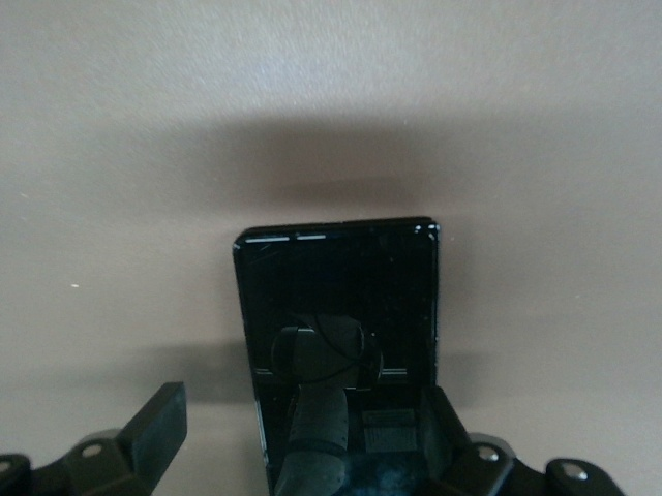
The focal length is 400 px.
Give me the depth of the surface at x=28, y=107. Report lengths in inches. It's 5.2 inches away.
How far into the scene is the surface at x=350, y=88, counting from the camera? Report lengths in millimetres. That's 130 millimetres.
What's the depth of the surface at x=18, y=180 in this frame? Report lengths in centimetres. 13.9 centimetres, roughly.
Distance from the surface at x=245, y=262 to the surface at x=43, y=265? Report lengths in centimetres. Approximately 7.9 centimetres.
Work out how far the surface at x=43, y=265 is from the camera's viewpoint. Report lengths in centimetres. I'd estimate 14.8 centimetres.
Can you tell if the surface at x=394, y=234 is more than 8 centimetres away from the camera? Yes
